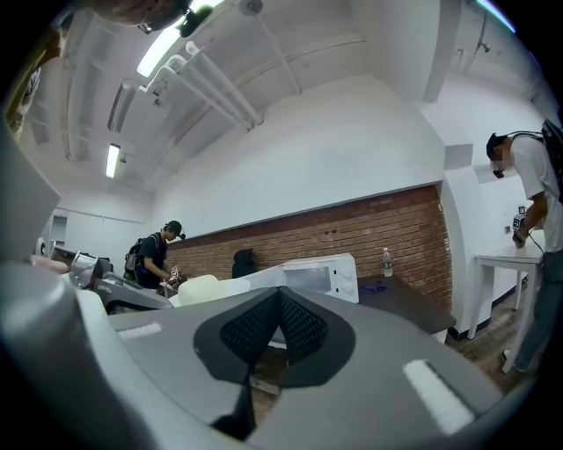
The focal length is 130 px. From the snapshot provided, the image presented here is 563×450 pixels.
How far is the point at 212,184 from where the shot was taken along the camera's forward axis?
1.831 m

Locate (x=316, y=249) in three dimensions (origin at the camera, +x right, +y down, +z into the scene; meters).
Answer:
(0.326, 0.249, 1.230)

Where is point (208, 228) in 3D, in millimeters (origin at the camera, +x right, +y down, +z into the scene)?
(-1030, 83, 1730)

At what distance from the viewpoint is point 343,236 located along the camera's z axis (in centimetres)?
114.0

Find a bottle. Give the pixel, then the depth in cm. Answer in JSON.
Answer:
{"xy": [386, 263], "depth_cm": 88.8}

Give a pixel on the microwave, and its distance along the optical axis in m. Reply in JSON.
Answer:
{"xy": [310, 277], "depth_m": 0.783}

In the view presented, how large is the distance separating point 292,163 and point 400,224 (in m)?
1.186

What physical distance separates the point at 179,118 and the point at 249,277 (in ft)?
9.098

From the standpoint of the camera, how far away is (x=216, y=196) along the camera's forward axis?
1.742 meters

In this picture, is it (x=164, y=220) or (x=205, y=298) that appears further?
(x=164, y=220)

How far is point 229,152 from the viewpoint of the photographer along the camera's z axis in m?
1.771

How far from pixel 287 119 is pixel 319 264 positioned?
1.695 metres

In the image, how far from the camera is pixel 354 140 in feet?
3.478

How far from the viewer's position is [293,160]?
4.268 feet

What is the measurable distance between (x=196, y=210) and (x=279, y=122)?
1.792m

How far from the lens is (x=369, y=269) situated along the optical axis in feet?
3.306

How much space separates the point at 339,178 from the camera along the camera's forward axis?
1.087 metres

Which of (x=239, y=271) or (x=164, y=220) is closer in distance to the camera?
(x=239, y=271)
